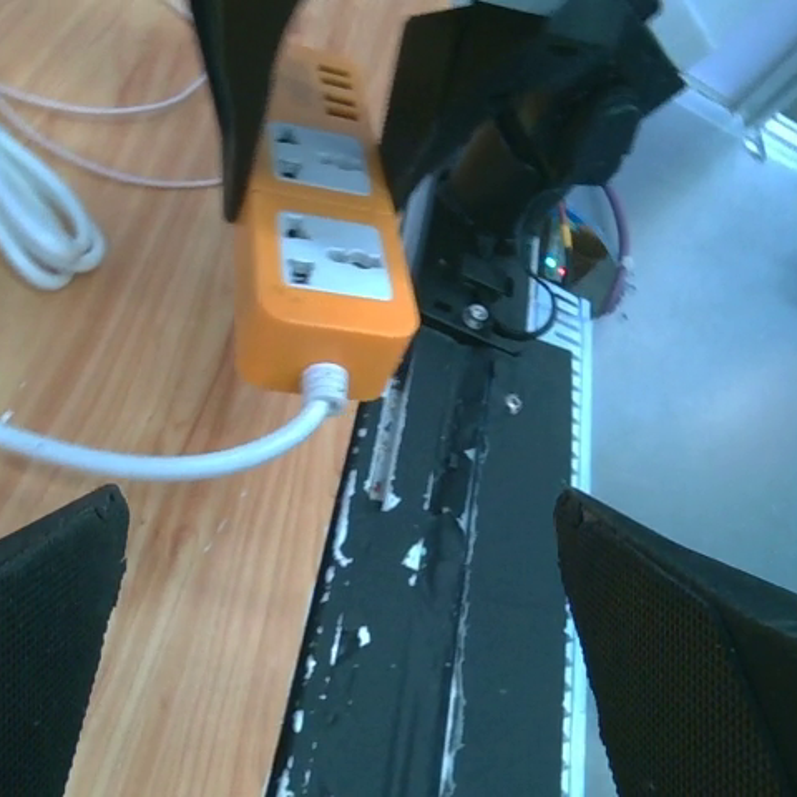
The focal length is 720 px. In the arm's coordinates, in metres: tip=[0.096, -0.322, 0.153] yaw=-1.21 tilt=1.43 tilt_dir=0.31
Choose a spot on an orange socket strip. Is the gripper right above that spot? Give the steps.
Orange socket strip: at (321, 266)
Where the gripper would land: (202, 644)
Offset right in the picture ≈ 0.002 m
Offset up in the picture ≈ 0.084 m
Picture right, in the arm's axes = (cos(yaw), sin(yaw)) = (cos(-1.21), sin(-1.21)) = (0.353, -0.936)
Picture up, in the arm's axes = (-sin(yaw), cos(yaw)) = (0.936, 0.353)
Move = offset right * picture right + offset up * picture up = 0.002 * (0.353, -0.936) + 0.084 * (0.936, 0.353) = (0.079, 0.028) m
Goal = tip + move = (0.096, -0.322) + (0.079, 0.028) = (0.175, -0.294) m
Length of the move = sqrt(0.079^2 + 0.028^2) = 0.084 m
Lined up (within 0.02 m)? 0.084 >= 0.02, so no
